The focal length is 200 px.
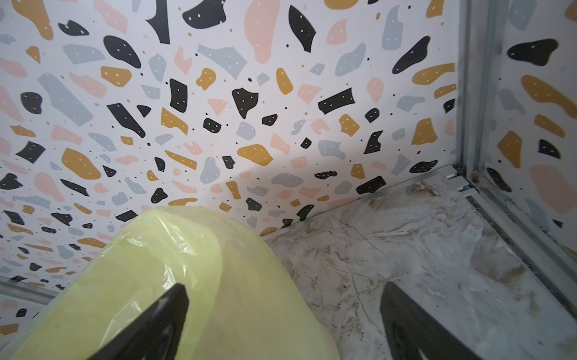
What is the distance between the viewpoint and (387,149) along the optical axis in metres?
0.36

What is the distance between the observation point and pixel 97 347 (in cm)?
21.5

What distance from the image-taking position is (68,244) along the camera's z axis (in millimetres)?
514

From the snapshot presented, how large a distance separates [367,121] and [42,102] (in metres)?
0.49

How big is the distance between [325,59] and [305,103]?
0.06 meters

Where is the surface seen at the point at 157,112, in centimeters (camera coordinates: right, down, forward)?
(-19.7, -9.6, 31.4)

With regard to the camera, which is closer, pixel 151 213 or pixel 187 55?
pixel 151 213

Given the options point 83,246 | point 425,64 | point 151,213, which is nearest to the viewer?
point 151,213

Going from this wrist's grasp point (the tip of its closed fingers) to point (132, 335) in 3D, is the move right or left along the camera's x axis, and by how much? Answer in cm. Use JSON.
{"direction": "left", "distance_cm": 4.7}

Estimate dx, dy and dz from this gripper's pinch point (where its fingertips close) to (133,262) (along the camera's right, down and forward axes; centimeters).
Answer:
(-17.3, 4.1, 14.0)

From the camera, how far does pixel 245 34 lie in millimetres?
254

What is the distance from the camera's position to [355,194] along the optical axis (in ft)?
1.42

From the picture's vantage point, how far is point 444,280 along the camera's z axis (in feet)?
0.89

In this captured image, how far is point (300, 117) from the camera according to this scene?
32.4cm

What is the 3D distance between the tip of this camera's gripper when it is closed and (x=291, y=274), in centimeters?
31.8

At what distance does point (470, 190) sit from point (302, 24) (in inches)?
14.02

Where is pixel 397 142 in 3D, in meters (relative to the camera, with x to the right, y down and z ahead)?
(0.199, -0.060, 0.355)

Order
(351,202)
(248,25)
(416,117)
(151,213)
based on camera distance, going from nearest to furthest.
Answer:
(151,213) < (248,25) < (416,117) < (351,202)

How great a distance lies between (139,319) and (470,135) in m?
0.45

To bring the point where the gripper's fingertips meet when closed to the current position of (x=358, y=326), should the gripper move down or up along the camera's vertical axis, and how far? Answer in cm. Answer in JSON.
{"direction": "down", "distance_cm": 14.6}

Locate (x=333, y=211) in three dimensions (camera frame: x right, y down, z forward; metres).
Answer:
(0.106, 0.065, 0.432)

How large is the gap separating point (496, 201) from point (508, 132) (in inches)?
4.14

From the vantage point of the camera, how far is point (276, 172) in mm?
394

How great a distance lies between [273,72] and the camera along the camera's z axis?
28.2 cm

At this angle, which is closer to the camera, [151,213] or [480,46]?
[151,213]

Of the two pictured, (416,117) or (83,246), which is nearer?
(416,117)

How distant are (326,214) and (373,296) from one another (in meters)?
0.17
